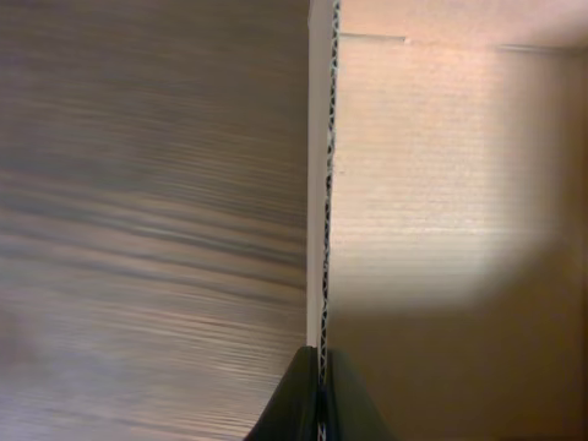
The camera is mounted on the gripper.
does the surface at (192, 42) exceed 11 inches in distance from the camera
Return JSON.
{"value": false}

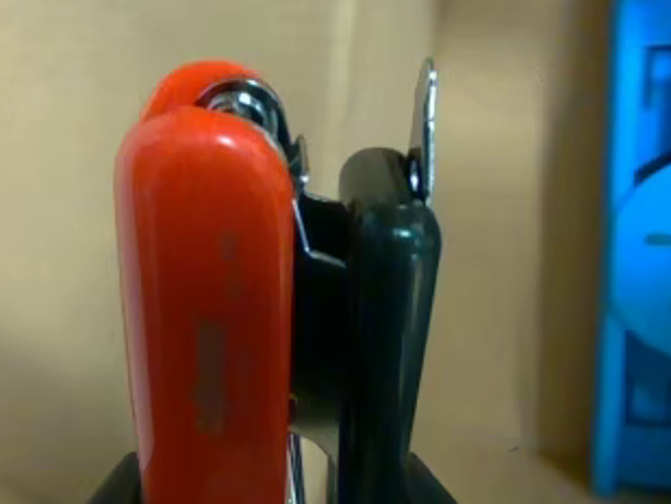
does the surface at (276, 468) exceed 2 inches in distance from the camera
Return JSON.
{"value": true}

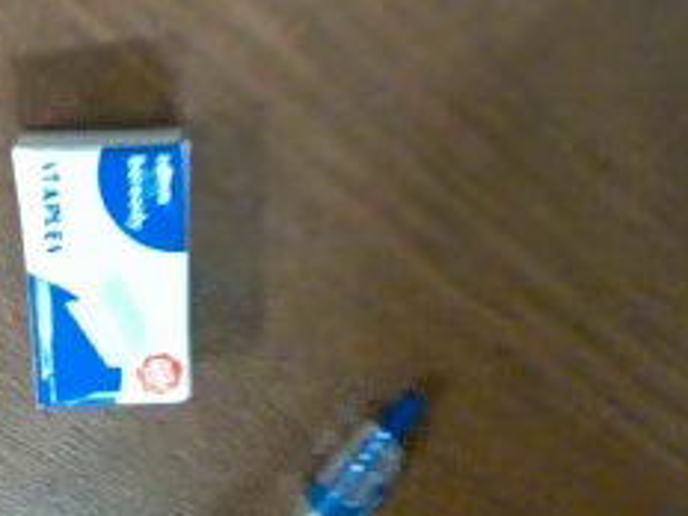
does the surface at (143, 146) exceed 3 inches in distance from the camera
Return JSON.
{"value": true}

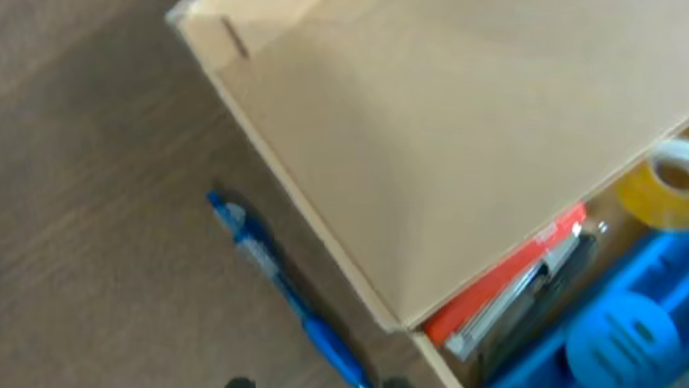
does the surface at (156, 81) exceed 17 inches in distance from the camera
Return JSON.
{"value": false}

